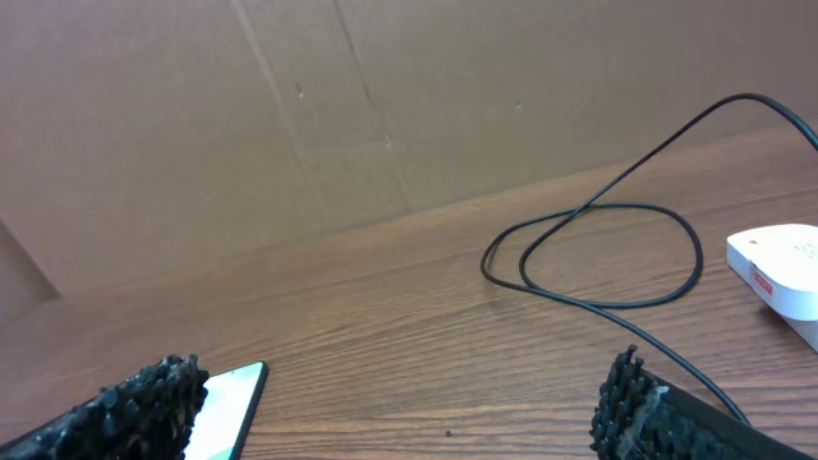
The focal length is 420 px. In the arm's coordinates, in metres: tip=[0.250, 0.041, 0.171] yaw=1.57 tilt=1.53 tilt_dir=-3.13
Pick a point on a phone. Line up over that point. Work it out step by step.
Phone: pixel (223, 421)
Where the gripper would land: below the image
Offset right in the image ≈ -0.236 m
Offset up in the image ≈ 0.183 m
Image right, in the arm's axes = (cos(yaw), sin(yaw)) = (cos(1.57), sin(1.57)) = (0.001, 1.000)
Image up, in the arm's axes = (-sin(yaw), cos(yaw)) = (-1.000, 0.001)
Move = offset right * image right + offset up * image up = -0.236 * (0.001, 1.000) + 0.183 * (-1.000, 0.001) = (-0.183, -0.236) m
New position = tip + move = (0.250, 0.041) + (-0.183, -0.236) = (0.067, -0.195) m
Distance to move = sqrt((-0.183)^2 + (-0.236)^2) = 0.299 m
Lined up before the move (within 0.02 m)? 0.299 >= 0.02, so no
